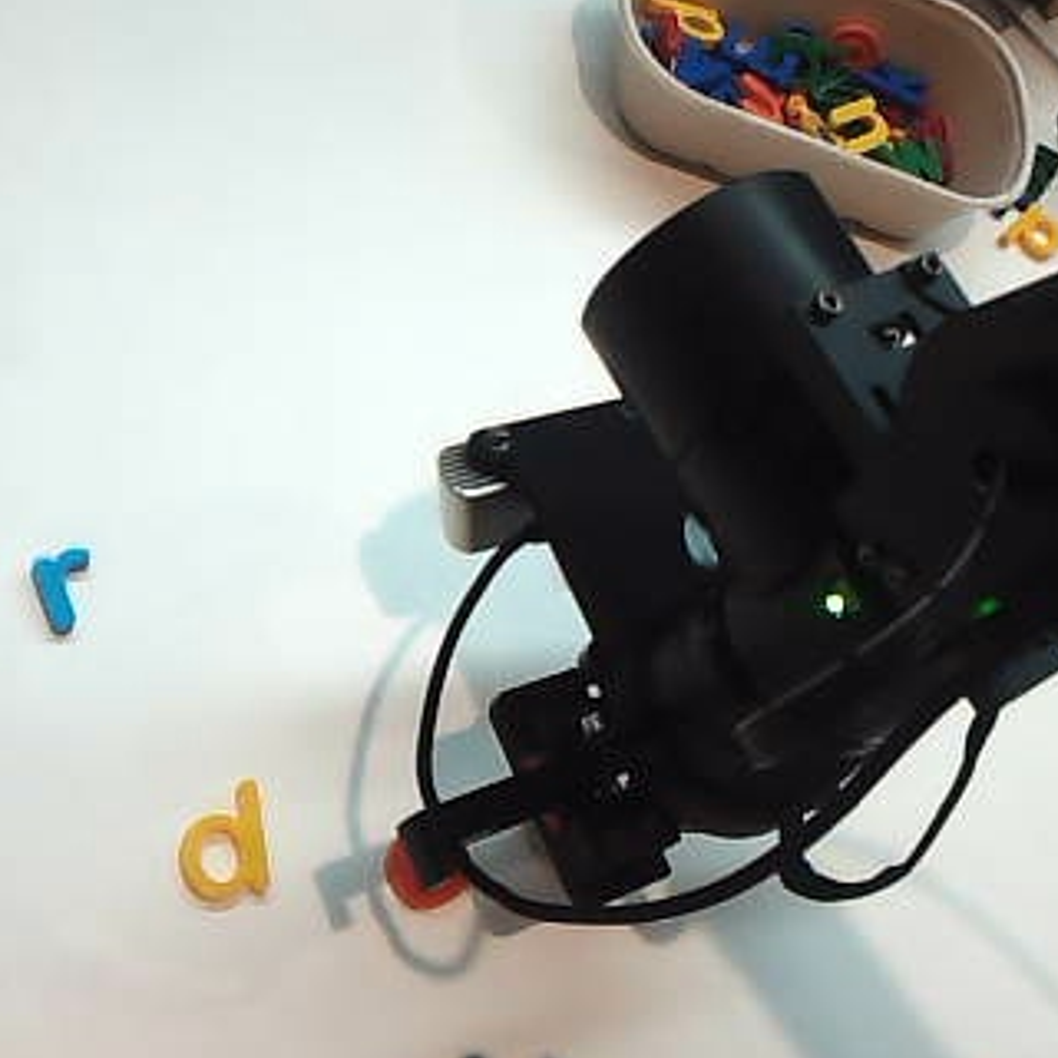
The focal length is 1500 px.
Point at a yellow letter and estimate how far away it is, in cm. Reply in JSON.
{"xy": [226, 851], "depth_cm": 42.4}
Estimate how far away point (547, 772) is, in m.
0.377
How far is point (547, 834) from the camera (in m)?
0.391
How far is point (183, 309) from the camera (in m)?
0.496
